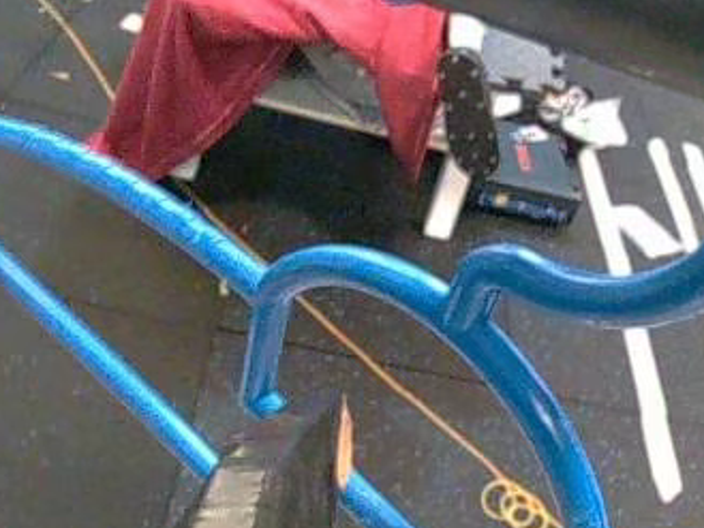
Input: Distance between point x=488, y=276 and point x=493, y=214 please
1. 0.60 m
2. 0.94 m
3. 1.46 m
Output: 3. 1.46 m
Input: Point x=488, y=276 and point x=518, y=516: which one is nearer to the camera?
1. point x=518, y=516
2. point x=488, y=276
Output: 2. point x=488, y=276
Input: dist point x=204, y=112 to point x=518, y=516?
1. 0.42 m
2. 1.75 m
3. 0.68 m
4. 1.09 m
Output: 3. 0.68 m
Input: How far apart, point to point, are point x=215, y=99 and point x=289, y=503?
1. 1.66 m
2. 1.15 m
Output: 2. 1.15 m
